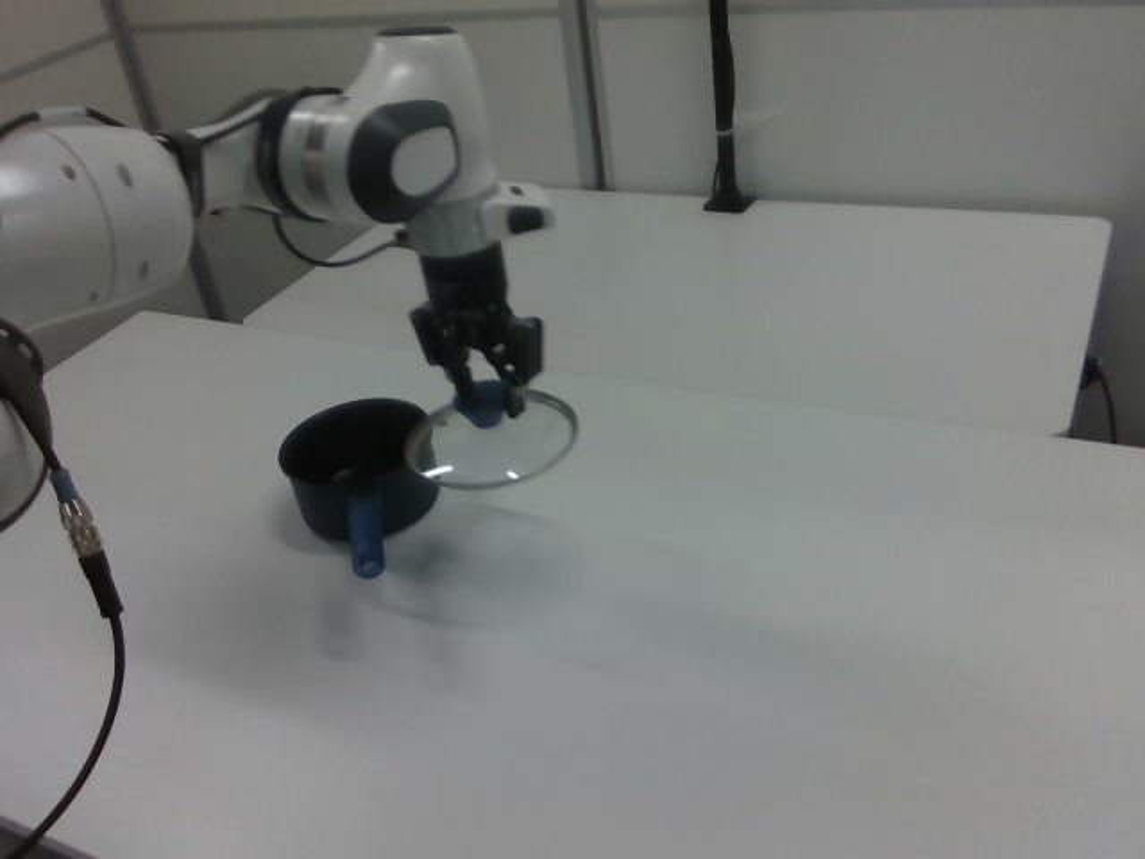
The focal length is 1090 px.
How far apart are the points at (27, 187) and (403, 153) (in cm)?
28.9
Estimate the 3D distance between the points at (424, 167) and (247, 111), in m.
0.15
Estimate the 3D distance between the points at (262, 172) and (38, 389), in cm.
33.3
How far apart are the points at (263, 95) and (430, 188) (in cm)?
16.6
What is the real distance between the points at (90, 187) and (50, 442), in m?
0.15
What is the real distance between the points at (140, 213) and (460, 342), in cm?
41.0
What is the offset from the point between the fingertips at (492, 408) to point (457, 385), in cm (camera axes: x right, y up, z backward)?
-3.4, 2.2, 0.5
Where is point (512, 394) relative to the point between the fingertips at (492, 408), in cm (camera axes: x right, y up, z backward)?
2.1, 1.3, 3.7
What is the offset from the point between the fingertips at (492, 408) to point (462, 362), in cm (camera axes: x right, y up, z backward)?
-2.9, 4.5, 0.6
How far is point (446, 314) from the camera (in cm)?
100.4
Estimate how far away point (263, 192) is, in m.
0.86
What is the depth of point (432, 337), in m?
1.04
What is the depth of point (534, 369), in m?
1.00
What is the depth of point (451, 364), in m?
1.03
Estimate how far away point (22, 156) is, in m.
0.60
